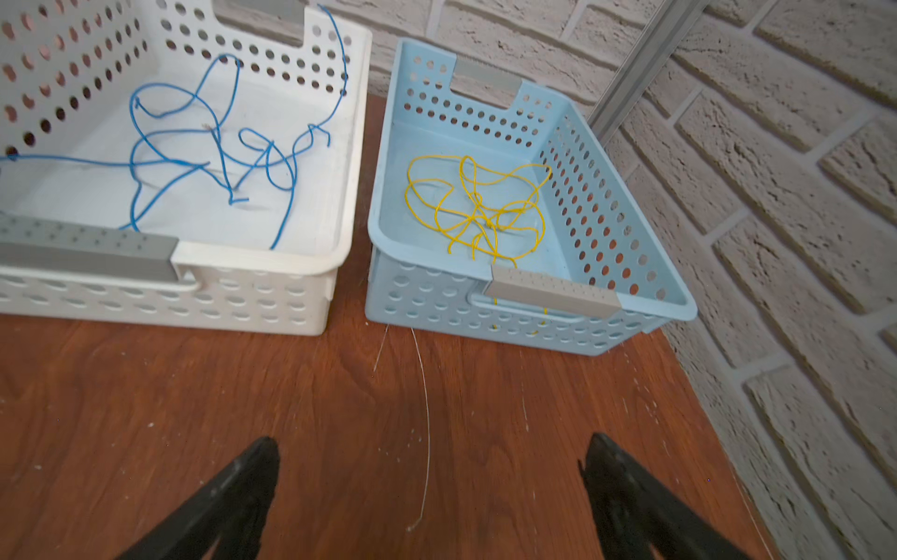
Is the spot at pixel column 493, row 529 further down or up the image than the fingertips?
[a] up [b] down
b
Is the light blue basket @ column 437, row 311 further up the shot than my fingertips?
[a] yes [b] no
a
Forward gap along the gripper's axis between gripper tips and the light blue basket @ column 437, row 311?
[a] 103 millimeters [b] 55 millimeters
a
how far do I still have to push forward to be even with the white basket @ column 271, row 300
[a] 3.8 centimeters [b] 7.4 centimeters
b
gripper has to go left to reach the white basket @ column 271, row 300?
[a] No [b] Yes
b
